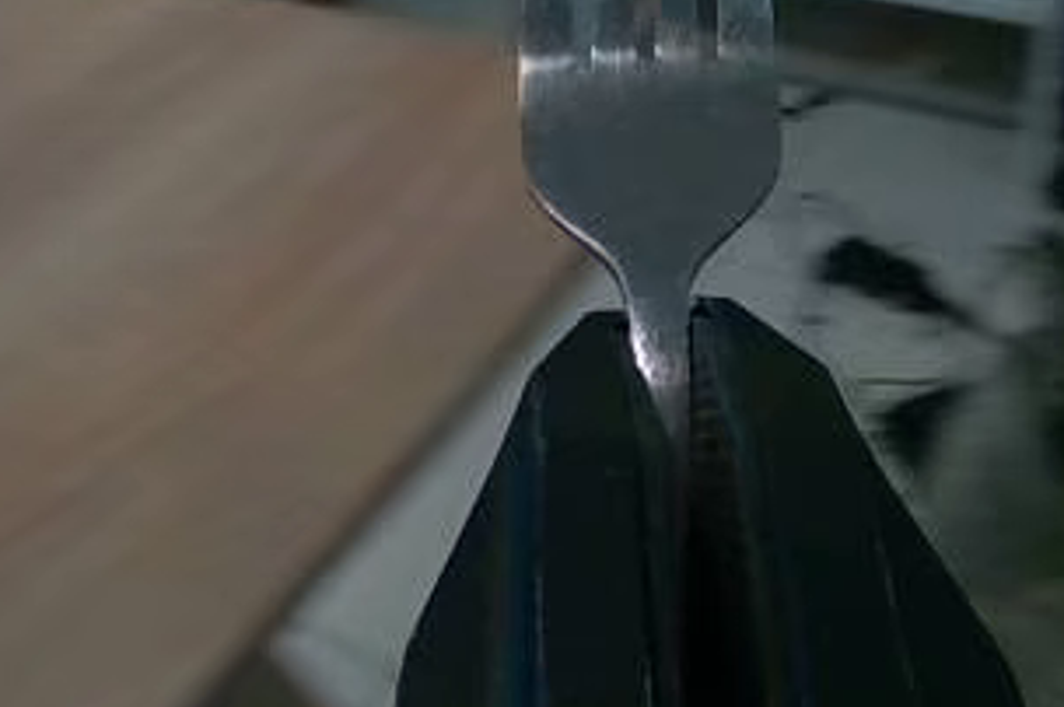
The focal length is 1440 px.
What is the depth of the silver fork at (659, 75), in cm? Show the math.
True span ≈ 2.2 cm
Edge pixels: (523, 85), (767, 68)
Span in the image = √((767 − 523)² + (85 − 68)²) = 245 px
Depth = focal length × true span / span in the image = 1440 × 2.2 / 245 = 12.9 cm
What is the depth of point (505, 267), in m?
0.32
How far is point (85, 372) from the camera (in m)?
0.32
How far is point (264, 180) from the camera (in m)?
0.37
